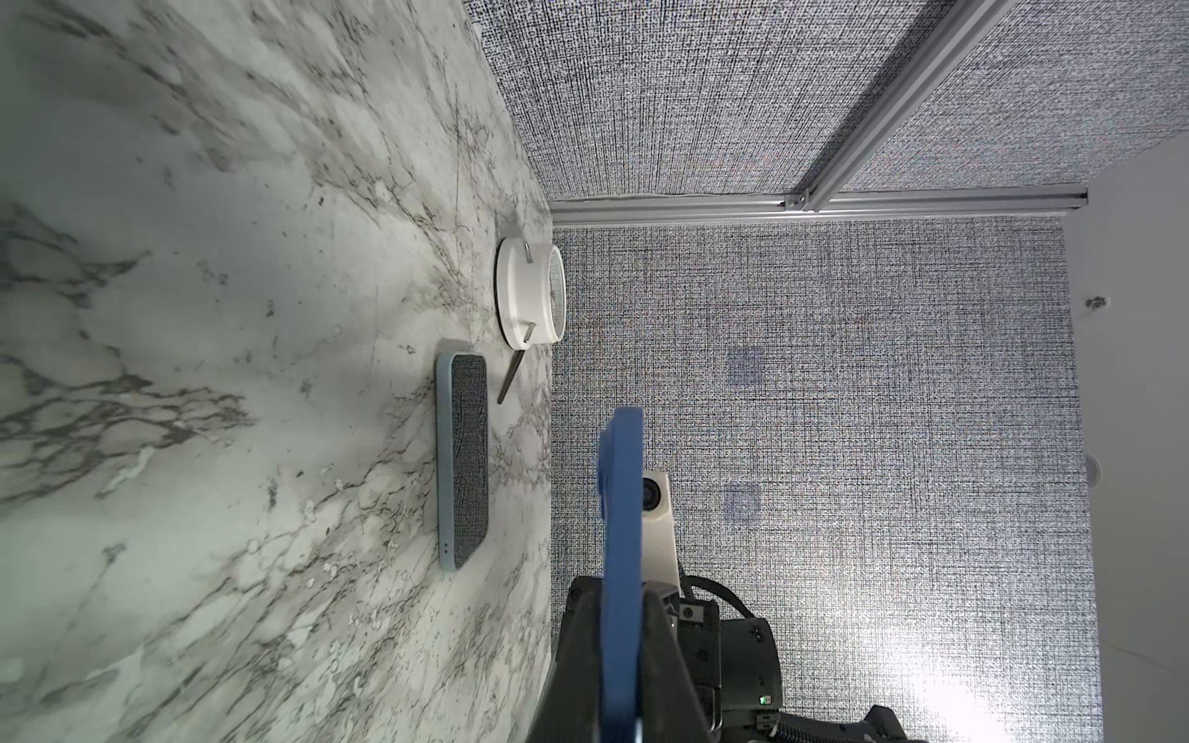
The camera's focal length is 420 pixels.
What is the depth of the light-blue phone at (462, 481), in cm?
29.2
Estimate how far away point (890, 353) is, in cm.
74.8
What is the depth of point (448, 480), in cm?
29.1
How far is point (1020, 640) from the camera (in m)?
0.713
